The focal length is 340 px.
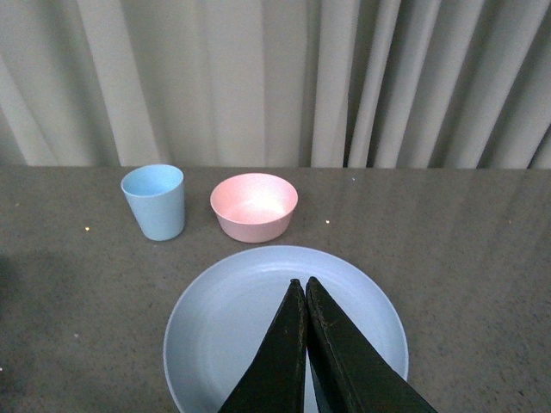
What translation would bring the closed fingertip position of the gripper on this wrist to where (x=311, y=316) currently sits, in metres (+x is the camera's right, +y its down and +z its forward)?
(0.001, 0.003, -0.017)

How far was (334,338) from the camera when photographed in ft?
0.239

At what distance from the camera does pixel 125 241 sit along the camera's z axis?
46.3 centimetres

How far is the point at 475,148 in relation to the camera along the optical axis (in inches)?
24.15

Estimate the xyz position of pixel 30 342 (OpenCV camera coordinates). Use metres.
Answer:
(-0.245, 0.132, 0.339)

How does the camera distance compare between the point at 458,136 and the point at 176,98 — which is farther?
the point at 458,136

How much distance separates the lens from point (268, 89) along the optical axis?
1.770 feet

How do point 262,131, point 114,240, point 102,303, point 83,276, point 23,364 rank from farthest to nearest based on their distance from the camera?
point 262,131, point 114,240, point 83,276, point 102,303, point 23,364

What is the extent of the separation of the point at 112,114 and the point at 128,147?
6.3 centimetres

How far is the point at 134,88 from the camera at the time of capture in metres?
0.539

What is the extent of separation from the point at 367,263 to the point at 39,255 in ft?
1.384

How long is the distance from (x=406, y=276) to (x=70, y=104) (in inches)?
23.13

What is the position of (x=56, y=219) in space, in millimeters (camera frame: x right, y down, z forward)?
(-323, 14, 500)

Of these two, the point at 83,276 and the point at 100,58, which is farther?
the point at 100,58

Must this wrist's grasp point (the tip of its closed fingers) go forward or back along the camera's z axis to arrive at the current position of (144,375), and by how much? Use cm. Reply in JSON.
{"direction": "forward", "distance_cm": 21.3}

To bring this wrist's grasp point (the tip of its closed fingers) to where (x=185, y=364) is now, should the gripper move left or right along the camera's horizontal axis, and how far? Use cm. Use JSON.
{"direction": "left", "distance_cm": 8.9}

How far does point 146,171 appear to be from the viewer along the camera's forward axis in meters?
0.466

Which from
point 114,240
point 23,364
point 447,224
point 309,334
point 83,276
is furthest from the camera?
point 447,224

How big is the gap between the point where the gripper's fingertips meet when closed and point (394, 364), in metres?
0.251

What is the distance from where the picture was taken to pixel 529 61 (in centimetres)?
54.1

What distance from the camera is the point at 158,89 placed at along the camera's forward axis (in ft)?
1.850

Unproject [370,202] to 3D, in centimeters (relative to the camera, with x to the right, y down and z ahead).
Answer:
(15.1, -1.3, 54.5)

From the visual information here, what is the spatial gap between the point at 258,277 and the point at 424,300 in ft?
0.625

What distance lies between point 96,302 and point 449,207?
0.510 m

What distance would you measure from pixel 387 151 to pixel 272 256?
33.4 centimetres

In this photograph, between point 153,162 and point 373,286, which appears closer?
point 373,286

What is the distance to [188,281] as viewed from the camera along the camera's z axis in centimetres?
40.6
